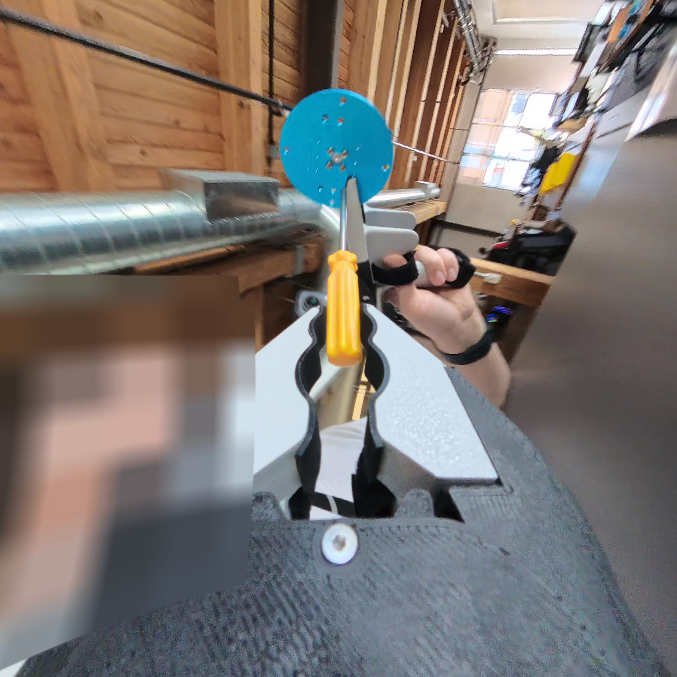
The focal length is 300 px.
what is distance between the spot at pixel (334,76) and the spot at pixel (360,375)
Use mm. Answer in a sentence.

The distance from the spot at pixel (334,76) to the spot at pixel (360,375) is 3206 mm.

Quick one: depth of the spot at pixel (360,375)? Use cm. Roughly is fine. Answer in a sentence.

Measured from the camera, the spot at pixel (360,375) is 392 cm away.

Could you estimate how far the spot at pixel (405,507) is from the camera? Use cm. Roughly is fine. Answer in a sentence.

The spot at pixel (405,507) has a depth from the camera of 6 cm.

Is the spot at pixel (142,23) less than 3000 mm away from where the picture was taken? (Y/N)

Y.

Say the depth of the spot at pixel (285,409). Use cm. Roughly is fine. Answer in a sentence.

From the lens, the spot at pixel (285,409) is about 8 cm away.

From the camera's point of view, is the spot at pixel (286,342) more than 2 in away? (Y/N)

Y.

